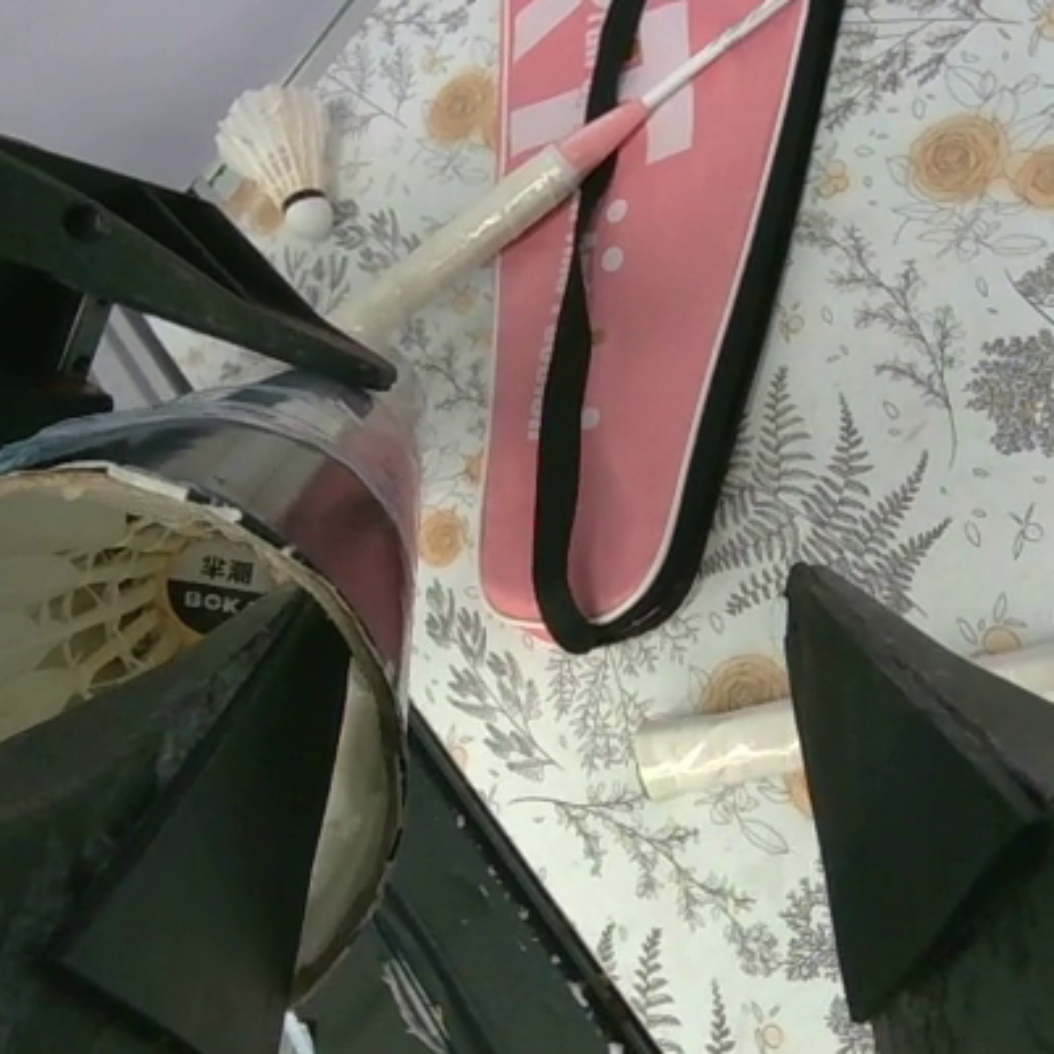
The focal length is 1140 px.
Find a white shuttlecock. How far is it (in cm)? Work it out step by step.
Location: (277, 119)
Edge pixels: (230, 166), (325, 160)
Size in pixels = √((325 − 230)² + (166 − 160)²) = 95 px
Real size ≈ 5.4 cm
Depth = focal length × real size / size in pixels = 1140 × 5.4 / 95 = 64.8 cm
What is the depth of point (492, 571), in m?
0.499
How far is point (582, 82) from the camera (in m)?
0.561
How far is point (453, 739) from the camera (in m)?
0.508
